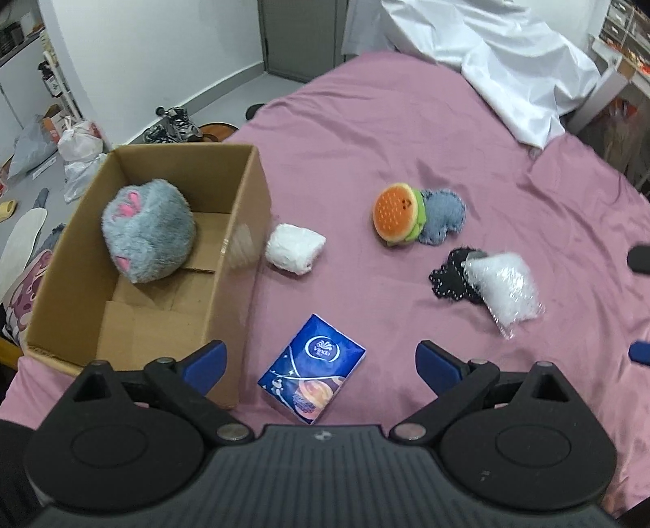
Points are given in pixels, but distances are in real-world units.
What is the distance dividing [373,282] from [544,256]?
0.191m

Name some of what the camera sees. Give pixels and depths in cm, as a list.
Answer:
- blue tissue pack (313, 367): 20.9 cm
- cardboard box (243, 252): 20.5 cm
- rumpled white sheet (508, 53): 43.0 cm
- black dotted cloth (447, 276): 24.6 cm
- grey plush toy (148, 231): 20.8 cm
- pink sheet (406, 122): 36.8 cm

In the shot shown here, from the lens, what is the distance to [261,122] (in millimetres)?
370

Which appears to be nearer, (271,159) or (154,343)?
(154,343)

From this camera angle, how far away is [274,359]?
8.97 inches

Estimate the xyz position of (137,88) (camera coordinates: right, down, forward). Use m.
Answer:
(-0.721, -0.713, 0.854)

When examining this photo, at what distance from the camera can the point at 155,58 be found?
0.827 m

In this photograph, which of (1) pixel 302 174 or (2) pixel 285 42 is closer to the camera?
(1) pixel 302 174

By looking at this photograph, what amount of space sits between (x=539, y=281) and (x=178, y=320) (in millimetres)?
339

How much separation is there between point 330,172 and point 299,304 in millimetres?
153

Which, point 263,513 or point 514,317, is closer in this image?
point 263,513

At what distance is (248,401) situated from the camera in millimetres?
212

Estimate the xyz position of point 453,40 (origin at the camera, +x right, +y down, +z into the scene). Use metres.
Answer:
(0.283, -0.499, 0.463)

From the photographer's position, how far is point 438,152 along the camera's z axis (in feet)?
1.097

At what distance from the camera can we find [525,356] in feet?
0.685

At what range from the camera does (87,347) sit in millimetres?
204

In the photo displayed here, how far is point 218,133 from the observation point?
1064 millimetres

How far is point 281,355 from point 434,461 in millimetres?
176
